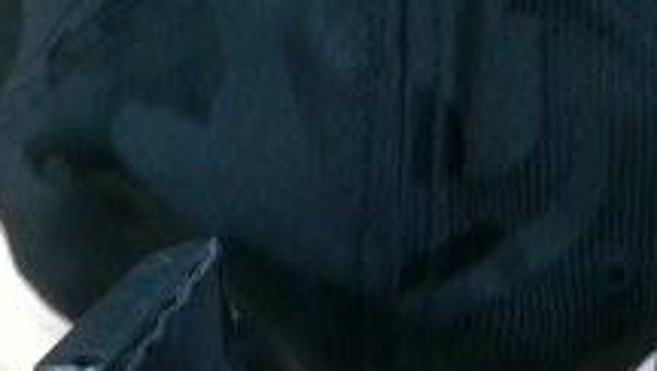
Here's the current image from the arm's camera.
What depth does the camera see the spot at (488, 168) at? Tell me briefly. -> The spot at (488, 168) sits about 12.8 centimeters away.
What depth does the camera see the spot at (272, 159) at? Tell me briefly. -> The spot at (272, 159) sits about 13.6 centimeters away.
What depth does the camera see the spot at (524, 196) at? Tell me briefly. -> The spot at (524, 196) sits about 12.7 centimeters away.
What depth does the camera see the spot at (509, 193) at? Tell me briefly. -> The spot at (509, 193) sits about 12.7 centimeters away.
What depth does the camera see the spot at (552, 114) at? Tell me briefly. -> The spot at (552, 114) sits about 12.7 centimeters away.
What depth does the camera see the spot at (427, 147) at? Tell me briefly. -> The spot at (427, 147) sits about 12.9 centimeters away.
